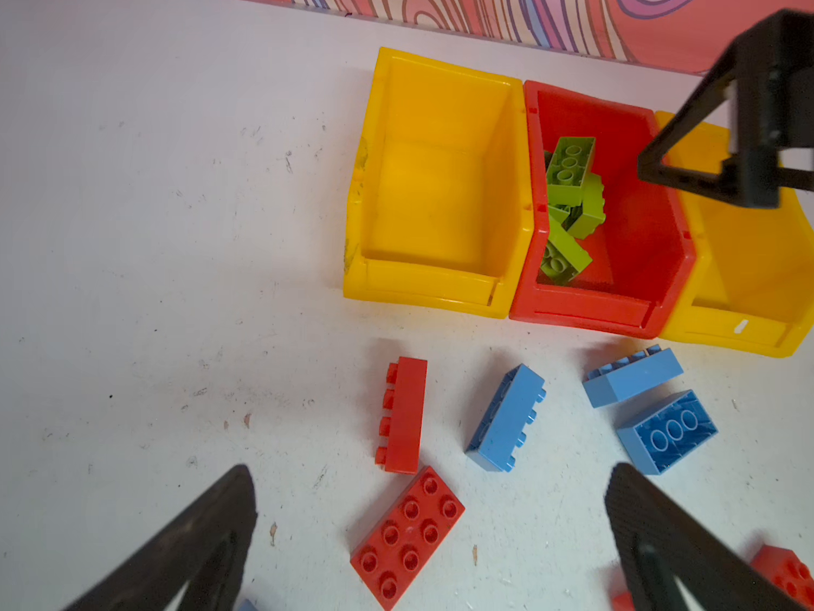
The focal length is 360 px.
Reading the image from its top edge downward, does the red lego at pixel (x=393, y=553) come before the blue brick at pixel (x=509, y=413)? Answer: no
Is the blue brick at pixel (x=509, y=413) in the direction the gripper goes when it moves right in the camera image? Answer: yes
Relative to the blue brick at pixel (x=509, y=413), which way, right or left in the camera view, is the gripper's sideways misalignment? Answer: left
